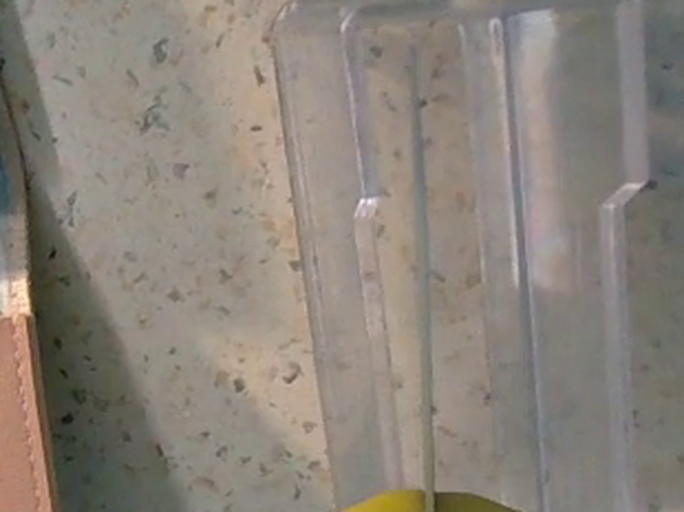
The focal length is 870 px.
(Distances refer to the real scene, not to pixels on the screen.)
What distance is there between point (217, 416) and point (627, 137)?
9.3 centimetres

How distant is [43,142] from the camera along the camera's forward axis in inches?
6.31

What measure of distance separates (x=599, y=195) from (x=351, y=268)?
0.152 ft

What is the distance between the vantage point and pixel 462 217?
0.15 metres

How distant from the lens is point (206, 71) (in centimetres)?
15.3

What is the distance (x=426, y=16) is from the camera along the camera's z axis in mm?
145

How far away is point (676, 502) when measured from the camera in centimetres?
16.5

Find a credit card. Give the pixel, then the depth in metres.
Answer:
[424, 274], 0.157 metres

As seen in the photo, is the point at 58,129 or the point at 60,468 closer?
the point at 58,129

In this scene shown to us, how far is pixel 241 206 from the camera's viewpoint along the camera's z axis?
0.16 m

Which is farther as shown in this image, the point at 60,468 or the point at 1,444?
the point at 60,468

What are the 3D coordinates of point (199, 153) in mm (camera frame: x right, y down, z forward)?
(-25, -19, 157)

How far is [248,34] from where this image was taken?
0.15m

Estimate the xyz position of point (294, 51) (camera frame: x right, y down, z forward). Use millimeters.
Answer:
(-8, -35, 149)

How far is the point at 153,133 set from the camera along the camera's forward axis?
6.19 inches

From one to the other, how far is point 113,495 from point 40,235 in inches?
2.15

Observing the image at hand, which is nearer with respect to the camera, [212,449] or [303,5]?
[303,5]

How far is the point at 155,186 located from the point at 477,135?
59 mm
